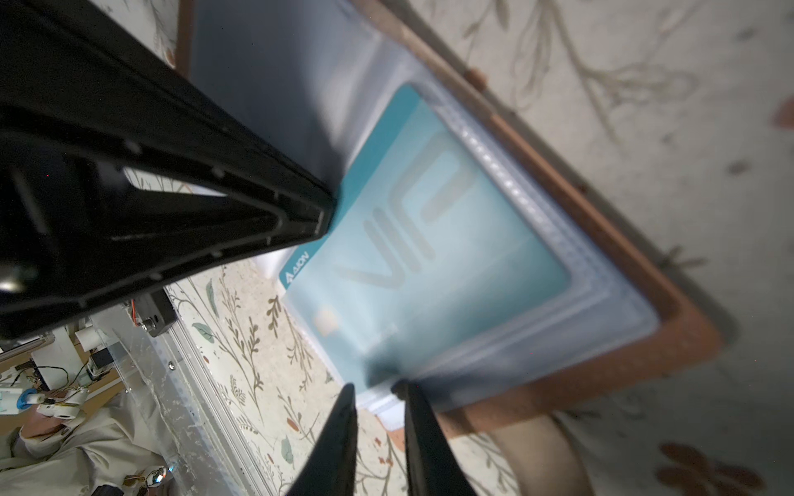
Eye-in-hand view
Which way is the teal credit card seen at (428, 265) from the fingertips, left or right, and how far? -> 12 mm to the right
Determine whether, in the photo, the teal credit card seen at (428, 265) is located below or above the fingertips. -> above
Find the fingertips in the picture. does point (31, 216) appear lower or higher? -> higher
